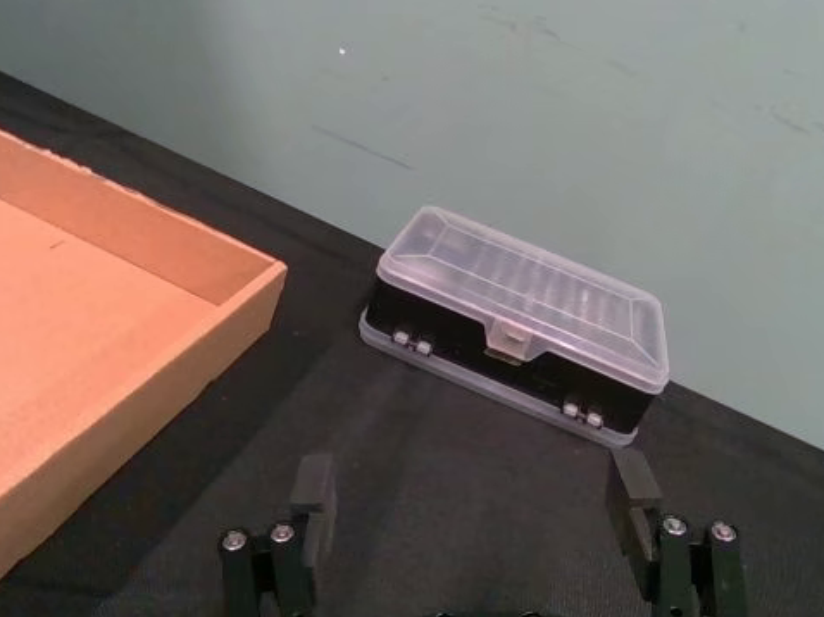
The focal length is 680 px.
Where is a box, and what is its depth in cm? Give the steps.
Pixel: (554, 338)
Edges: (378, 264), (664, 385)
Size in pixels = √((664 − 378)² + (385 − 264)²) = 311 px
Actual size ≈ 14.9 cm
Depth = focal length × actual size ÷ size in pixels = 680 × 14.9 ÷ 311 = 32.6 cm
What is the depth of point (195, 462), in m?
0.259
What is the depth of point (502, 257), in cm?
38.3
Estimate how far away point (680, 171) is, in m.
0.623
